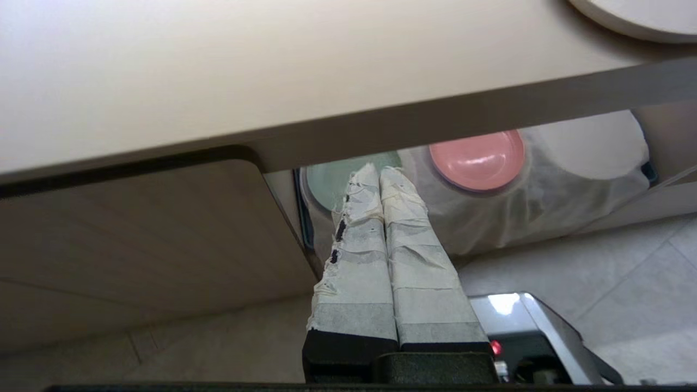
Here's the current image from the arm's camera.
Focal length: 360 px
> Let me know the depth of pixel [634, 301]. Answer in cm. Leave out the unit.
108.5
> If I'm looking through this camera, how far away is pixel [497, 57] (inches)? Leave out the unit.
12.6
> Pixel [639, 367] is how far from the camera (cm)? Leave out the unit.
101.5
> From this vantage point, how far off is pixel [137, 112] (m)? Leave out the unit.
0.303
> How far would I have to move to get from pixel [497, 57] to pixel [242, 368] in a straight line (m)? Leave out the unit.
1.050
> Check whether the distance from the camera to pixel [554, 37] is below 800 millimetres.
yep
